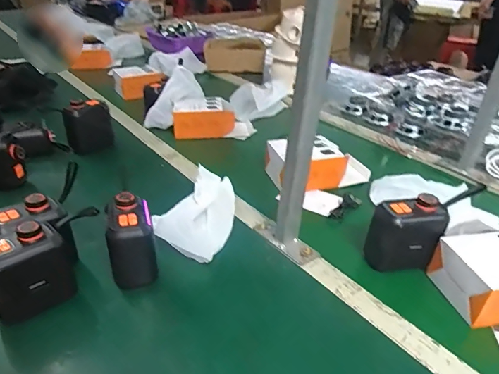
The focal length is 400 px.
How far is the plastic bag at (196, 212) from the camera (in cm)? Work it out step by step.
Endpoints: (230, 179), (171, 246)
True size ≈ 13.1 cm
Size in pixels = √((230 - 171)² + (246 - 179)²) = 89 px
Distance = focal length · true size / size in pixels = 400 · 13.1 / 89 = 58.9 cm
